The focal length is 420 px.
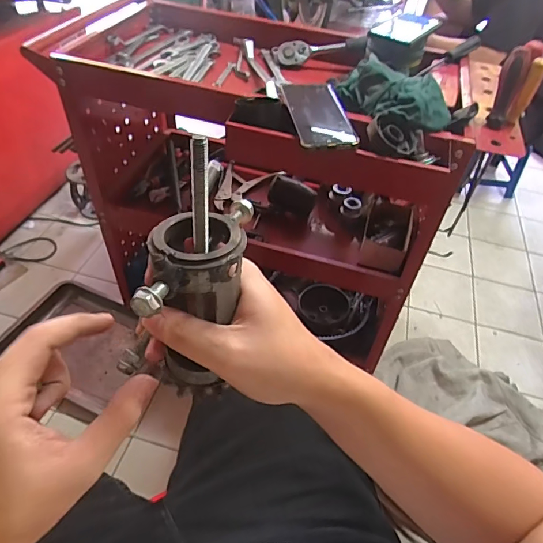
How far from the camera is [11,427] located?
20.0 centimetres

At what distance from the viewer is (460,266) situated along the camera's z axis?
1.329 meters

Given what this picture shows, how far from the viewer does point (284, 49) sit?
2.582ft

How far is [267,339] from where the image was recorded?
229 millimetres

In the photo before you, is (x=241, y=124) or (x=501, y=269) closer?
(x=241, y=124)

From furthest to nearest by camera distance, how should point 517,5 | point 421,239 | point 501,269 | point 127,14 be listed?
point 501,269 → point 517,5 → point 127,14 → point 421,239

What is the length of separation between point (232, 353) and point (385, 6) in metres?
2.032

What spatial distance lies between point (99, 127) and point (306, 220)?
0.453 meters

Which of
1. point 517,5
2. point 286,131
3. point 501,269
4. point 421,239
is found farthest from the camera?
point 501,269

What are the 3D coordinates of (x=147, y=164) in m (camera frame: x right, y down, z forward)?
(-0.290, -0.251, 0.997)

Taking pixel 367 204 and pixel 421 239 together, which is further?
pixel 367 204

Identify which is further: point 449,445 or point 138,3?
point 138,3

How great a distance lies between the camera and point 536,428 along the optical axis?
976 mm

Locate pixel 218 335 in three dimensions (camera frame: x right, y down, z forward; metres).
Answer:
(-0.028, 0.034, 0.226)

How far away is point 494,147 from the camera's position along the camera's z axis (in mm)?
584

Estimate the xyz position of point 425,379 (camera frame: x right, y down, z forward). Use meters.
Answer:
(0.379, 0.265, 1.043)

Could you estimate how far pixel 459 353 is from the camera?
1123 mm

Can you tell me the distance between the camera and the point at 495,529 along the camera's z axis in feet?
0.931

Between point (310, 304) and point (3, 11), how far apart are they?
3.886ft

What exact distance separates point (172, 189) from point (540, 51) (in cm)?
71.3

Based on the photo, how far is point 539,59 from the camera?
0.558m

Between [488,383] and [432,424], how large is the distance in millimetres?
890

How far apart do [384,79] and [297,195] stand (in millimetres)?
356
